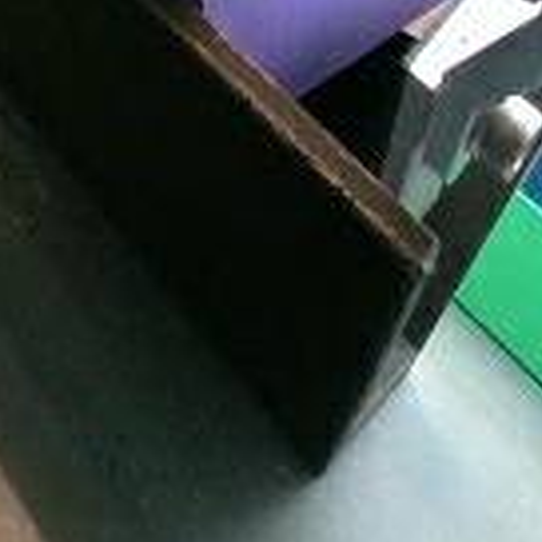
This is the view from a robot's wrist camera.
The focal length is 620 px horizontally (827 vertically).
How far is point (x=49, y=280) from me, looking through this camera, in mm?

Measured from the camera, point (x=49, y=280) is 93mm away.

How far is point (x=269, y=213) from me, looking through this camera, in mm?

Measured from the camera, point (x=269, y=213) is 87mm away.

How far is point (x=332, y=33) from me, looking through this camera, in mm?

Measured from the camera, point (x=332, y=33) is 152mm away.

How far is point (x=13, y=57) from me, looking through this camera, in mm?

Measured from the camera, point (x=13, y=57) is 119mm away.

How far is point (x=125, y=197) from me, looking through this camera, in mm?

Measured from the camera, point (x=125, y=197) is 111mm away.

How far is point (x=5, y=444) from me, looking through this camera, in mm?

Measured from the camera, point (x=5, y=444) is 67mm away.

